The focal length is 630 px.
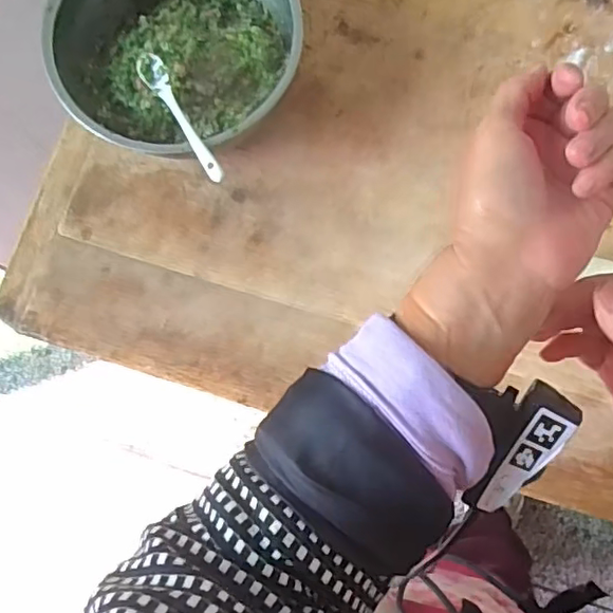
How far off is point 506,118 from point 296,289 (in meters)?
0.337

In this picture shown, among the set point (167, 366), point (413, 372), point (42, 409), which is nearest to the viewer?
point (413, 372)

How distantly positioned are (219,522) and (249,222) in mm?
394

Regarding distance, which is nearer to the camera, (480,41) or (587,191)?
(587,191)

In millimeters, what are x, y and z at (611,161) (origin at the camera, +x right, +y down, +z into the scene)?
(142, -67, 282)

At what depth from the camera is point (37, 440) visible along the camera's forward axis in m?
1.498

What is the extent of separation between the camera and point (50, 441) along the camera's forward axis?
1502 millimetres

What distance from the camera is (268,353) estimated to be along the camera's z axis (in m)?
0.586

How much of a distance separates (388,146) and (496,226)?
1.205 ft

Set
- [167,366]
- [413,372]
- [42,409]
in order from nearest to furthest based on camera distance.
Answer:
1. [413,372]
2. [167,366]
3. [42,409]

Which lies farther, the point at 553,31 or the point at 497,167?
the point at 553,31

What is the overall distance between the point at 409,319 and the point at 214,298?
0.344 m

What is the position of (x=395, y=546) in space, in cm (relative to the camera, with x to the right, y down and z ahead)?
(4.2, 11.3, 28.2)

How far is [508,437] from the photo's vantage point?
29.3 centimetres

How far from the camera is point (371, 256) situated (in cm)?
60.4

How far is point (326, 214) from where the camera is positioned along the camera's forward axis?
0.622 meters

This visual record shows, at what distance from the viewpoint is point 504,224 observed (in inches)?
11.02

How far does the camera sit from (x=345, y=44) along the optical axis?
663 millimetres

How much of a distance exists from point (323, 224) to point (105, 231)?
0.213 meters

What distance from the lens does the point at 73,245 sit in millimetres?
633

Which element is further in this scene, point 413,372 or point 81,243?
point 81,243

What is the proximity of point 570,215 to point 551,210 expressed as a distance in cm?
1.1

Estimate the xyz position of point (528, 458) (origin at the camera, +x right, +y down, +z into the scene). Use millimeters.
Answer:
(110, 75, 293)
